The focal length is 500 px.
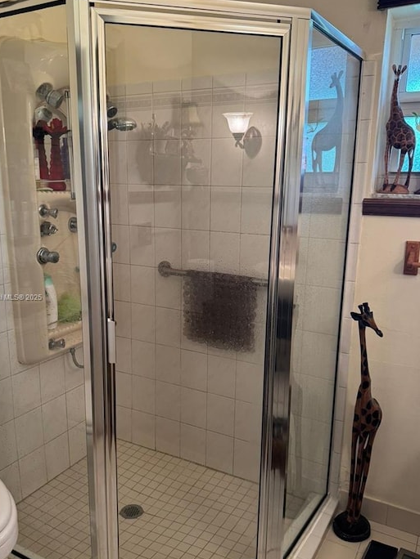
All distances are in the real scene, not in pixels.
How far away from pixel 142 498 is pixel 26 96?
1.52m

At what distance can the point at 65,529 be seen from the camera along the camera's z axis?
1.74 meters

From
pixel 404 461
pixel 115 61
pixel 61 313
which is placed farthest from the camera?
pixel 404 461

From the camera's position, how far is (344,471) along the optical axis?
216cm

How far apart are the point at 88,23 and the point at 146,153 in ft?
1.84

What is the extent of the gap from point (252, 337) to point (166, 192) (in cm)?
65

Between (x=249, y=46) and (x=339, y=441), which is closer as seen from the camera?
(x=249, y=46)

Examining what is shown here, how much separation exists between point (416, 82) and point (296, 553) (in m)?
1.85

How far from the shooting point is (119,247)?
159 cm

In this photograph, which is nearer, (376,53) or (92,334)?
(92,334)

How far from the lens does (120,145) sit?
5.16 feet

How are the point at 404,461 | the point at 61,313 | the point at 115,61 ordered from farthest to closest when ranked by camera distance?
the point at 404,461 → the point at 61,313 → the point at 115,61

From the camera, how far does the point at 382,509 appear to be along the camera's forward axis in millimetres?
2100

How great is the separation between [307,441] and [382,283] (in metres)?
0.69

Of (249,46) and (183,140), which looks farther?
(183,140)

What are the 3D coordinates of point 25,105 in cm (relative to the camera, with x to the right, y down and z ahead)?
(-61, -58, 166)

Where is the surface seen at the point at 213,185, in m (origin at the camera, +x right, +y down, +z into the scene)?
(0.01, -0.36, 1.91)

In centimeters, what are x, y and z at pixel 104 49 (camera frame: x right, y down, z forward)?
(-28, -60, 131)

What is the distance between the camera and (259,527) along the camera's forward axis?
1772 mm

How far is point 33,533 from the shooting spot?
1806 millimetres

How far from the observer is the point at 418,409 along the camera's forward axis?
6.47 ft

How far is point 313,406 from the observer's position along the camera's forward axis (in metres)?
1.95

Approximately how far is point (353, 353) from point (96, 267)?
118 cm
